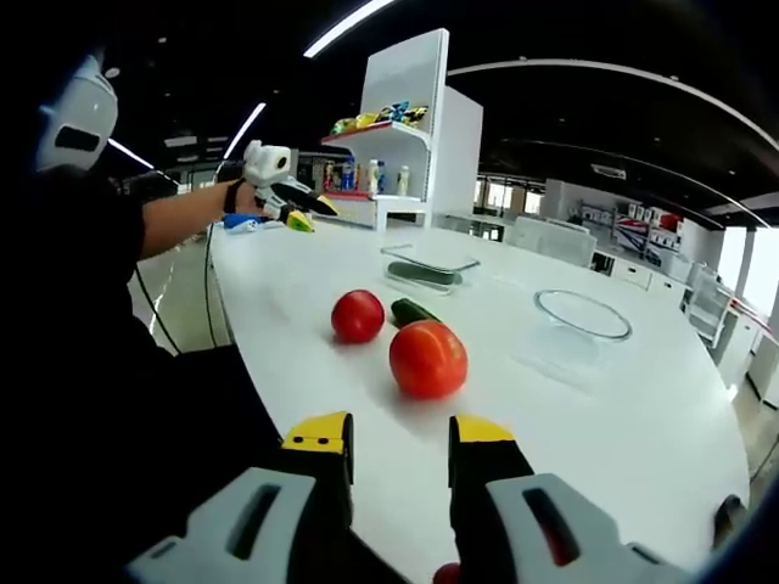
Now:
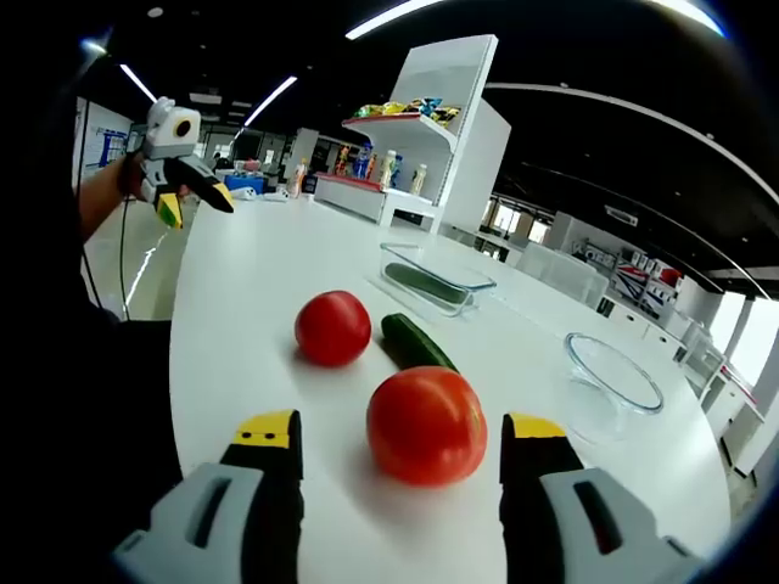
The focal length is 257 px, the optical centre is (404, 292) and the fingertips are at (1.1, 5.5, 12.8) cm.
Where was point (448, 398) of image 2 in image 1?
[436, 338]
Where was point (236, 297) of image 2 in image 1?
[277, 310]
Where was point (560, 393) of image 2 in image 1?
[543, 340]
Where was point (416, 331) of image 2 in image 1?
[417, 308]
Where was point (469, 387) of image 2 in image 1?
[450, 331]
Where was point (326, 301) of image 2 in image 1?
[350, 298]
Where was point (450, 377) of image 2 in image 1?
[437, 325]
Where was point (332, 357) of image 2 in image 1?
[361, 335]
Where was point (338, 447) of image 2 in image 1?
[375, 386]
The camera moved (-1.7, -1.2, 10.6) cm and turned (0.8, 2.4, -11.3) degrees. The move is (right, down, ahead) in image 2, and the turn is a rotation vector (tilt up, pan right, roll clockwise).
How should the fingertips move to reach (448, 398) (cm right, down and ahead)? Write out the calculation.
In image 1: (436, 338)
Lens distortion: too large to triangulate
Estimated depth ≈ 12.5 cm
Right of the camera ≈ 2.3 cm
Down from the camera ≈ 5.5 cm
Offset = (right, down, depth) − fingertips = (2.3, 5.5, 12.5) − (1.1, 5.5, 12.8) = (1.2, 0.0, -0.3) cm
If I closed now, would that point be between the fingertips? yes
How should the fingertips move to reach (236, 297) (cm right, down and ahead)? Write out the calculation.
In image 1: (277, 310)
Lens distortion: too large to triangulate
Estimated depth ≈ 26.9 cm
Right of the camera ≈ -20.8 cm
Down from the camera ≈ 0.6 cm
Offset = (right, down, depth) − fingertips = (-20.8, 0.6, 26.9) − (1.1, 5.5, 12.8) = (-21.9, -4.9, 14.1) cm
If I closed now, would that point be between the fingertips? no
